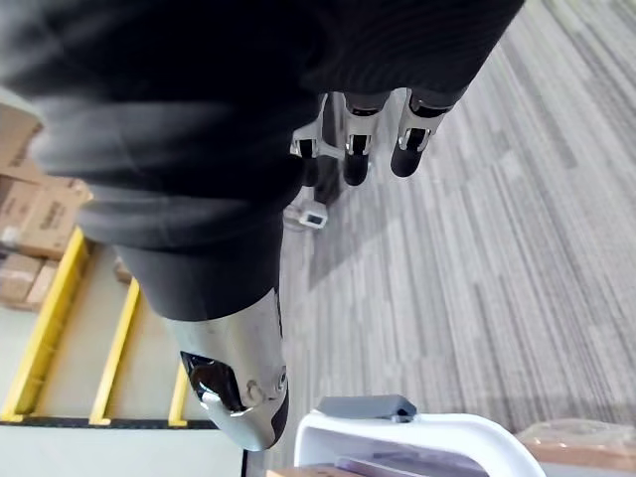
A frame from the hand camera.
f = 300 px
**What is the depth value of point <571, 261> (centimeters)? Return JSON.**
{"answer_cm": 59.5}

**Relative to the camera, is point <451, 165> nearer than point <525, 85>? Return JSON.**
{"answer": false}

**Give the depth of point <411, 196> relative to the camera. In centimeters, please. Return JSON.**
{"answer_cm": 109.2}

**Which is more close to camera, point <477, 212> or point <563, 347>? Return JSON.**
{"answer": "point <563, 347>"}

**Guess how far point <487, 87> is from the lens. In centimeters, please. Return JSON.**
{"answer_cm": 86.6}

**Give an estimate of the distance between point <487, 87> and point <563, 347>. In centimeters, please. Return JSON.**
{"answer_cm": 70.8}

